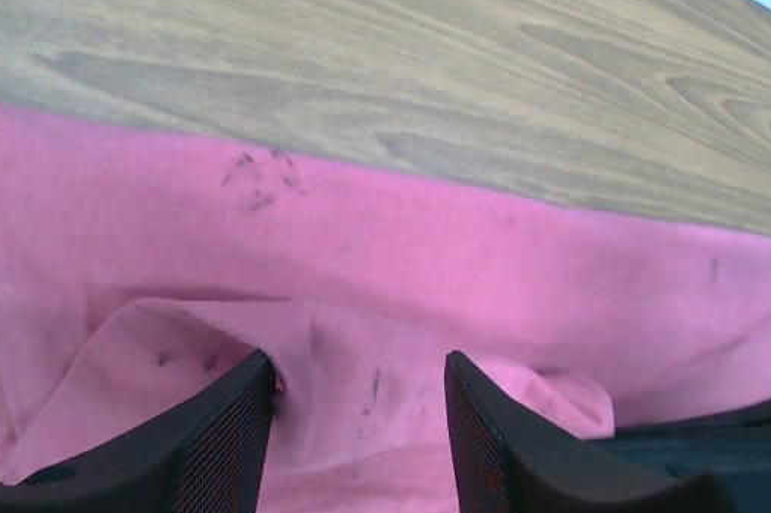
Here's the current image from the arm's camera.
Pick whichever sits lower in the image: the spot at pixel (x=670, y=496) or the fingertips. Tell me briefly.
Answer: In the image, the spot at pixel (x=670, y=496) appears lower than the fingertips.
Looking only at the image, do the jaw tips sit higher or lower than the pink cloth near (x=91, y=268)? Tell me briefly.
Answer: In the image, the jaw tips appear lower than the pink cloth near (x=91, y=268).
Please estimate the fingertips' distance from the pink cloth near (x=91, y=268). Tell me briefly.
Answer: Close to 9.7 cm.
